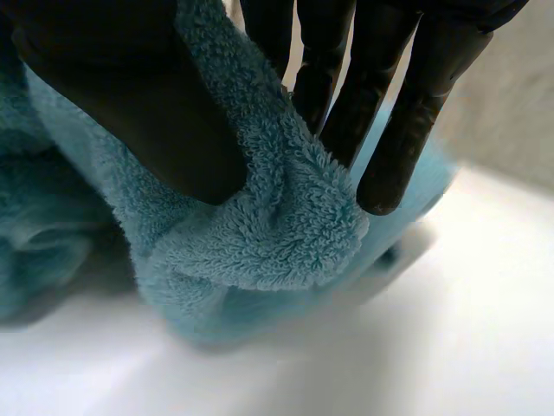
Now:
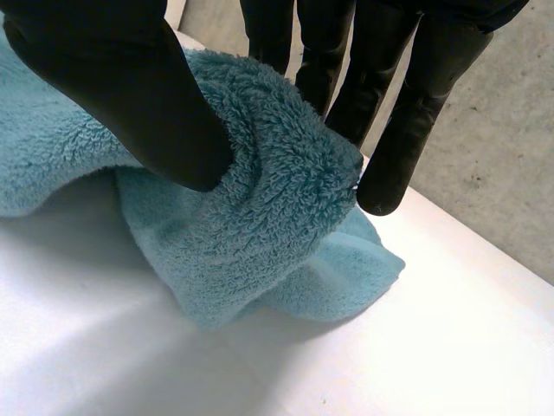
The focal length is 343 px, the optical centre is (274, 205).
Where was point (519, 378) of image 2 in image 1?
out of view
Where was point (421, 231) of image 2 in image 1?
[541, 227]
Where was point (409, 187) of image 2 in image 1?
[506, 180]
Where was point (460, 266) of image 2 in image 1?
out of view
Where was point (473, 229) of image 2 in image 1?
out of view
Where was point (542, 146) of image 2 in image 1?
out of view
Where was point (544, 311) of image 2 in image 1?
out of view
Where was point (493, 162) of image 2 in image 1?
out of view
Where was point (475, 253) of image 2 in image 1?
out of view
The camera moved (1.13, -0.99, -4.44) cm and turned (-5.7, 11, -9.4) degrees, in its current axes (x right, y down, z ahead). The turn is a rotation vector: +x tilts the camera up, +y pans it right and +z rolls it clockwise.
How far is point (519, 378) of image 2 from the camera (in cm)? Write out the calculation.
Same point in image 1: out of view, so can't triangulate
Depth ~ 31.7 cm
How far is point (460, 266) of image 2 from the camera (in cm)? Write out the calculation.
Same point in image 1: out of view, so can't triangulate
Depth ~ 45.3 cm
